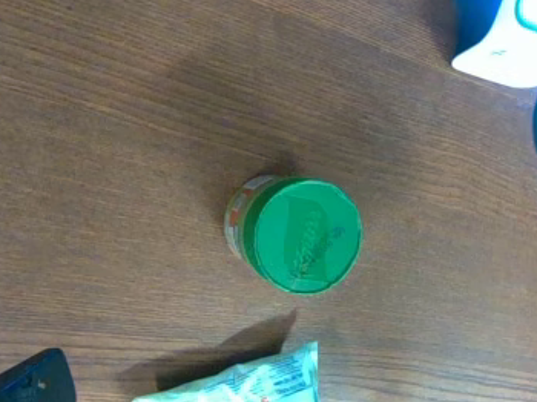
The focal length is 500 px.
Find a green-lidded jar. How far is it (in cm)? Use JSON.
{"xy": [292, 214], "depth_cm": 27.6}
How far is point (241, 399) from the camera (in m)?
0.331
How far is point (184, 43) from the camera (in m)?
0.327
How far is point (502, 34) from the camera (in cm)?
35.3
